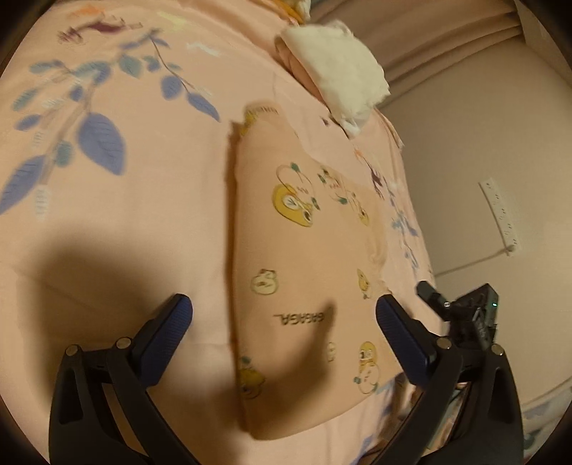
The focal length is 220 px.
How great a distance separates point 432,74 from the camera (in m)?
0.98

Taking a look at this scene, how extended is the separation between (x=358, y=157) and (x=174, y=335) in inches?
18.36

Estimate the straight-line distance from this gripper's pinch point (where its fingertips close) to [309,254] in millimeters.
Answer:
26

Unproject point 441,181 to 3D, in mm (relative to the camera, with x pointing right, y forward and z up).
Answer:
(852, 971, 288)

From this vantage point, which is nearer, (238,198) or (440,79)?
(238,198)

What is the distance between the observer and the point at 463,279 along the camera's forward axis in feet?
2.62

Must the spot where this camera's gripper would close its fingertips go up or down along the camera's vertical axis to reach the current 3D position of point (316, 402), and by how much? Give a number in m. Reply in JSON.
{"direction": "down", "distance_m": 0.065}

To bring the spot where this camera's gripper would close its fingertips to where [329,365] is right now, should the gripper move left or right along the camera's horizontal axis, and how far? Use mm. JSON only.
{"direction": "right", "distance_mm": 26}

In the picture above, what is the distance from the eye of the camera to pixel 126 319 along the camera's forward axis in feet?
0.24

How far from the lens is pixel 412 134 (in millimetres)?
1136

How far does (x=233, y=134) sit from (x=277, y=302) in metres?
0.15

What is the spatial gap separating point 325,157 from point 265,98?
12.4 cm

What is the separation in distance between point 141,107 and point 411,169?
1.35 m

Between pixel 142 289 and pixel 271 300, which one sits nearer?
pixel 142 289

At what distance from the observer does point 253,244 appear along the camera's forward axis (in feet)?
0.40

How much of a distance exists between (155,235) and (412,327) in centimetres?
12.7

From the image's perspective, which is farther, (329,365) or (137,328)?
(329,365)

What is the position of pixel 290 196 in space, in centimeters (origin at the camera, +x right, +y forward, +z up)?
(0.2, 14.5, 2.5)

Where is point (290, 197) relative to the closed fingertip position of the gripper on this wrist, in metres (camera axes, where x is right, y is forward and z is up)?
(0.002, 0.013, 0.059)

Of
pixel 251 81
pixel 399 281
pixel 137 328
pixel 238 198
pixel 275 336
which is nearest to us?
pixel 137 328

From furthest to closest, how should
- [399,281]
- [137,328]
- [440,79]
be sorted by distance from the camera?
[440,79], [399,281], [137,328]

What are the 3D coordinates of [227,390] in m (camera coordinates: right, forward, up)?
(-0.031, 0.092, -0.083)

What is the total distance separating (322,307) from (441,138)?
1.39 metres

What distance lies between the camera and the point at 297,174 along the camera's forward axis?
0.16m

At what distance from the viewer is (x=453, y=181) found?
0.92 meters

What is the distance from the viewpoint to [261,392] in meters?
0.09

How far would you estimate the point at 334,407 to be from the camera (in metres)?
0.11
